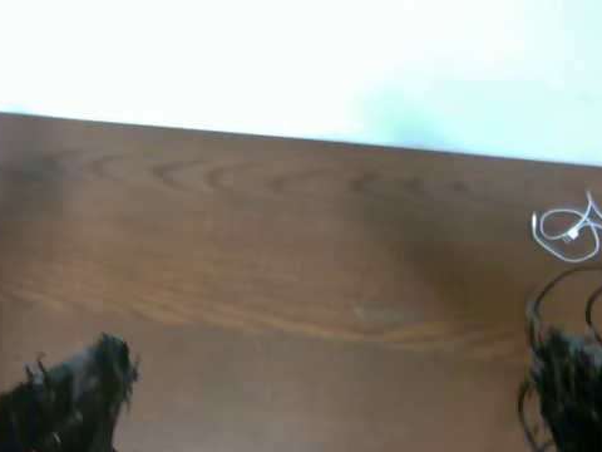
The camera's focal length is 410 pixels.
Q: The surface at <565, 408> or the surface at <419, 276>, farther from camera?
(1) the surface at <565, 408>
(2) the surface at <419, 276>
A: 2
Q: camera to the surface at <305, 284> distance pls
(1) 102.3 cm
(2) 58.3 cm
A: 2
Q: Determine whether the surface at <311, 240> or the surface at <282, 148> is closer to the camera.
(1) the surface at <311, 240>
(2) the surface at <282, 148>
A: 1
